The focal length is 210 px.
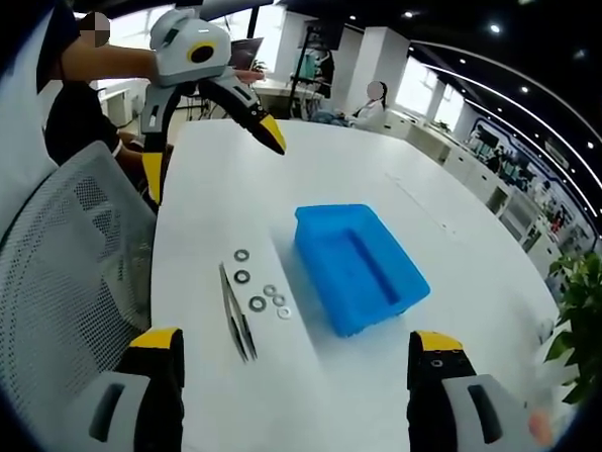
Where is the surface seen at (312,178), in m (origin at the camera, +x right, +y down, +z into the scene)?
(0.025, -0.104, 0.460)

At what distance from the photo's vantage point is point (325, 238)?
0.320 m

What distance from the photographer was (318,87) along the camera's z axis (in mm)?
2230

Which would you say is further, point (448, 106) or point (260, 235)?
point (448, 106)

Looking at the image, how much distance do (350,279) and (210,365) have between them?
19.9cm

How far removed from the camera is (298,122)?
830 mm

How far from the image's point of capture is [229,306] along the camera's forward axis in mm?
210

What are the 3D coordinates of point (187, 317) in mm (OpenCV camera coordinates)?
(-120, 94, 187)

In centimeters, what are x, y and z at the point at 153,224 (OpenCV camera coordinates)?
(-23.6, -0.5, 28.3)

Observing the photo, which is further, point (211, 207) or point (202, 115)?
point (202, 115)

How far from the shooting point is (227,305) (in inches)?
8.26

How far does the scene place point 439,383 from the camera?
53mm

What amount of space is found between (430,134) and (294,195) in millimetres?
3072

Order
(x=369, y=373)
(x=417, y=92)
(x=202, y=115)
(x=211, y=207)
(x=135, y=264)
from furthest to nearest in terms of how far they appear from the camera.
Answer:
(x=417, y=92)
(x=202, y=115)
(x=211, y=207)
(x=135, y=264)
(x=369, y=373)

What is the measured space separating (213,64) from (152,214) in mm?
242

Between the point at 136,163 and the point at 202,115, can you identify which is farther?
the point at 202,115

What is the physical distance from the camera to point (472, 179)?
186.2 centimetres

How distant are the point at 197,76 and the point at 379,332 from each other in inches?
13.88

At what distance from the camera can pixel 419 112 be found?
4302mm

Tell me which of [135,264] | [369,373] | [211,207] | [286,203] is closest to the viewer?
[369,373]

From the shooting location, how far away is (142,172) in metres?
0.647

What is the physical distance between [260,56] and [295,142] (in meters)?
3.599

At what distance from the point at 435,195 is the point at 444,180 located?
0.929ft
